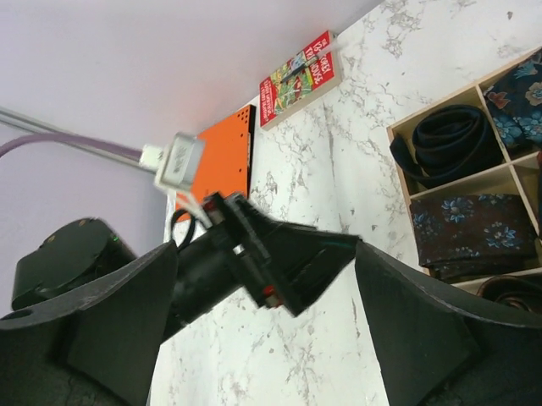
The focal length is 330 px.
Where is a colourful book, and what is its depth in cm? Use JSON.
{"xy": [283, 97], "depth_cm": 68.9}
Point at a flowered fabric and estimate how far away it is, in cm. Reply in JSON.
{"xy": [514, 97], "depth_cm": 33.1}
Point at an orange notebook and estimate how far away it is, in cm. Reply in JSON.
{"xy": [223, 172], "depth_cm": 79.1}
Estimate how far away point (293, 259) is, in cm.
25.8
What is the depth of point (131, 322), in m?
0.101
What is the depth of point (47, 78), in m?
0.713
